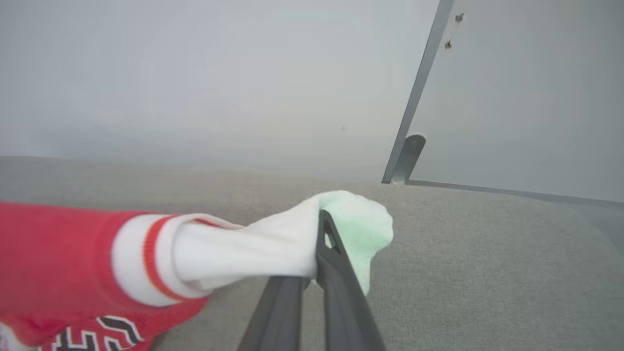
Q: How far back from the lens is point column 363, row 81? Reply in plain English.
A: Maybe 364 mm.
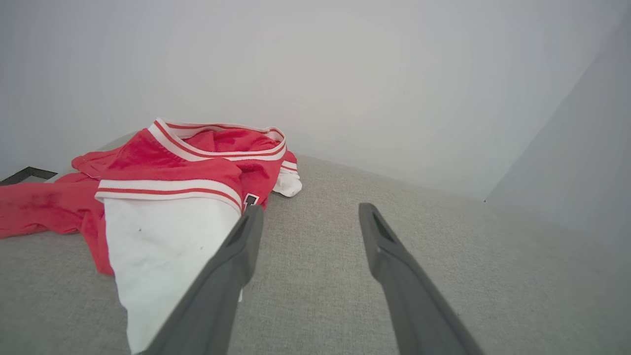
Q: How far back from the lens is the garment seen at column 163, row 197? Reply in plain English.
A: Maybe 190 mm.
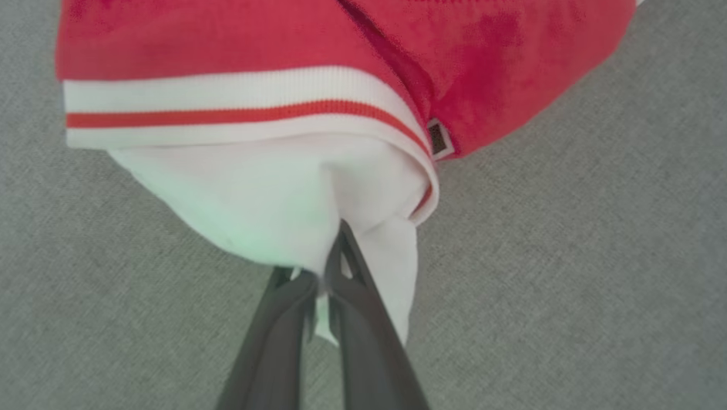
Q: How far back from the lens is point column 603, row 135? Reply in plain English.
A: Maybe 149 mm.
